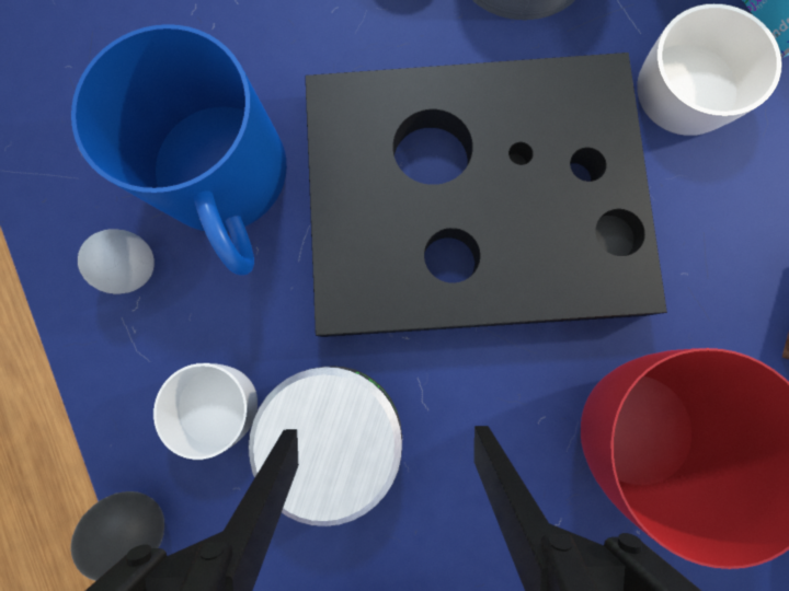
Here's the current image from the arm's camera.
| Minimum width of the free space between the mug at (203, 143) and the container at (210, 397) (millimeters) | 55 mm |
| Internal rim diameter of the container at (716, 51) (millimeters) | 69 mm |
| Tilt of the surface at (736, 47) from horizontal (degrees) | 82° |
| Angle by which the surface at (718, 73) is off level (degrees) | 0° |
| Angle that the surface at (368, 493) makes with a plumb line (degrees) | 89° |
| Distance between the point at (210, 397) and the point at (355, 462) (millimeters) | 104 mm |
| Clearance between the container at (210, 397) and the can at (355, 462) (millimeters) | 6 mm |
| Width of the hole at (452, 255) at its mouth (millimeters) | 34 mm |
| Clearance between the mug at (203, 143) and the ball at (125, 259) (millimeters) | 21 mm |
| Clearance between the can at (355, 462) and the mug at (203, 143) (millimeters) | 64 mm |
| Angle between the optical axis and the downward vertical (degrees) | 8° |
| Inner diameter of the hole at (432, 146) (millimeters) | 50 mm |
